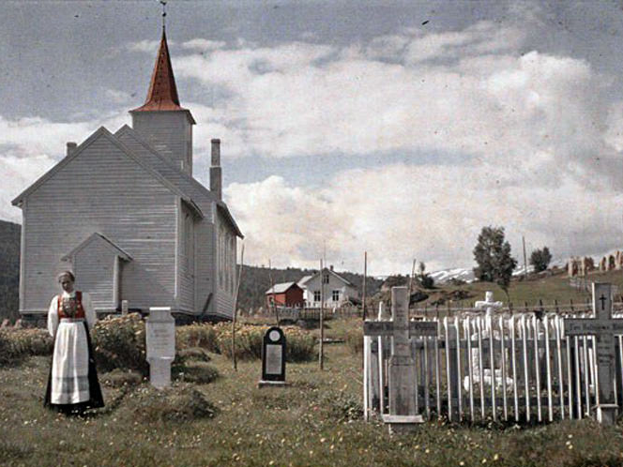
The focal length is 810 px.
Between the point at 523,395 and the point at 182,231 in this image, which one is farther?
the point at 182,231

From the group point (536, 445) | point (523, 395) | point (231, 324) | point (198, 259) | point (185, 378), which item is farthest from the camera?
point (198, 259)

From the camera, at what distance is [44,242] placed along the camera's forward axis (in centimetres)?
2379

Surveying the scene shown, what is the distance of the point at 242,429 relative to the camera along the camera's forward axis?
10399mm

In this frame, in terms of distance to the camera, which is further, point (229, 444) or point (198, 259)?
point (198, 259)

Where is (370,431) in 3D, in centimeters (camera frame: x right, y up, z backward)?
(73, -248, -1008)

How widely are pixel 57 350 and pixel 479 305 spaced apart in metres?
8.03

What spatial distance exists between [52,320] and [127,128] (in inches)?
705

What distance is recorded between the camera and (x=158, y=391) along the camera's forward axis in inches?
461

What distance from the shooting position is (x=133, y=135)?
28.7m

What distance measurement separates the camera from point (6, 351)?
1580cm

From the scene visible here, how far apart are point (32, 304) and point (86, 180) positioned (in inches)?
156

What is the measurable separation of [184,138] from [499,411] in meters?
21.9

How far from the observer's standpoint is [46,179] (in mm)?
23822

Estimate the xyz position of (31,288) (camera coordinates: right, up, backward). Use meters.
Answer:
(-7.96, -1.56, -22.93)

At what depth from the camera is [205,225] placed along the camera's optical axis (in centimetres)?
2907

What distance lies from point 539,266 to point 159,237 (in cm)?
3133

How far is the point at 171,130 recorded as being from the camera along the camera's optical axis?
30506 mm

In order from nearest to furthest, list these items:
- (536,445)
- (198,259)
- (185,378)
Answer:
(536,445), (185,378), (198,259)

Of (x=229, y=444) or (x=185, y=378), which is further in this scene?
(x=185, y=378)

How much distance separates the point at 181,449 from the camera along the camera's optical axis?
925cm

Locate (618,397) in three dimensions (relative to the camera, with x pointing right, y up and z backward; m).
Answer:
(4.08, -2.18, -10.71)

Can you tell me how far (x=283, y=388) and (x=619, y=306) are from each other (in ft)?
54.2
